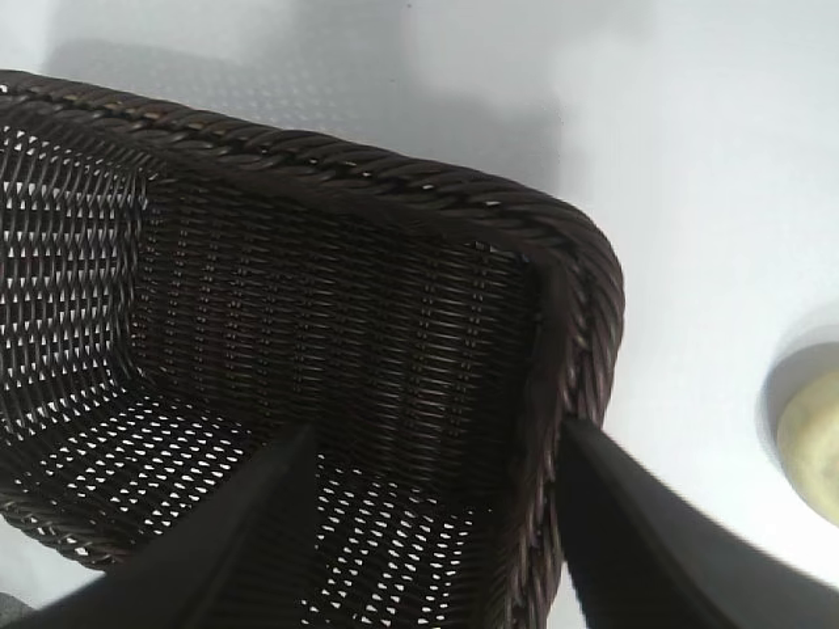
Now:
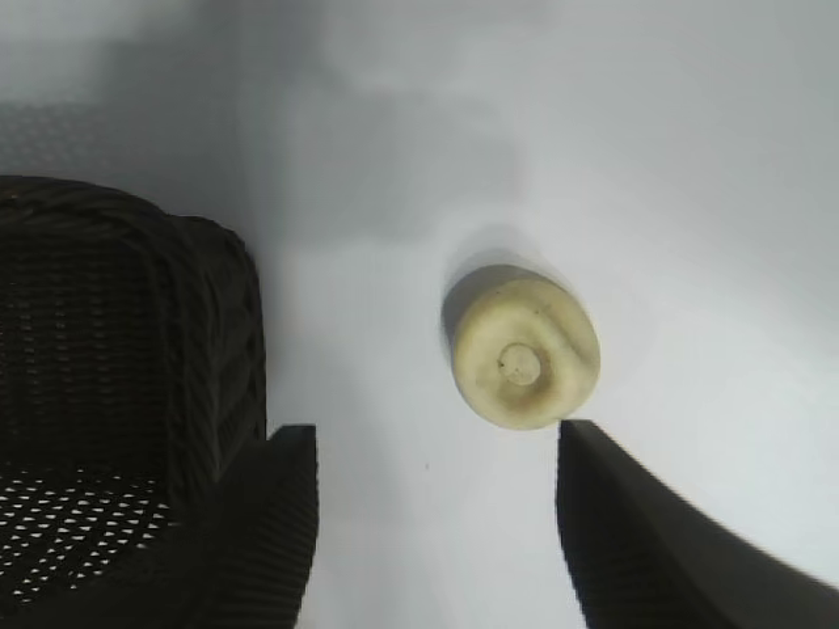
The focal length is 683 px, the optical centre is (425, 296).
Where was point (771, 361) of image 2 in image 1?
out of view
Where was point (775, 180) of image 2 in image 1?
out of view
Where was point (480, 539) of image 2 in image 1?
out of view
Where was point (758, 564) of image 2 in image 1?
on the gripper
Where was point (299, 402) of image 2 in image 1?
hidden
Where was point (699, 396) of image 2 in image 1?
out of view
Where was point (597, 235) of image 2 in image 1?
out of view
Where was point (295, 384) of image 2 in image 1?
hidden
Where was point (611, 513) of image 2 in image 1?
on the gripper
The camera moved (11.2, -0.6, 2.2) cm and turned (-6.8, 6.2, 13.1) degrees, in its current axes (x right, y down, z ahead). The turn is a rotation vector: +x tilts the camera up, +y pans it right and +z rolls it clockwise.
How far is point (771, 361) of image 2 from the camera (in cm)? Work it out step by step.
Match in image 1: out of view, so can't triangulate
Depth ≈ 25.5 cm
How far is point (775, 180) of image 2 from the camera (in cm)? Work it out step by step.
Match in image 1: out of view, so can't triangulate
Depth ≈ 23.9 cm
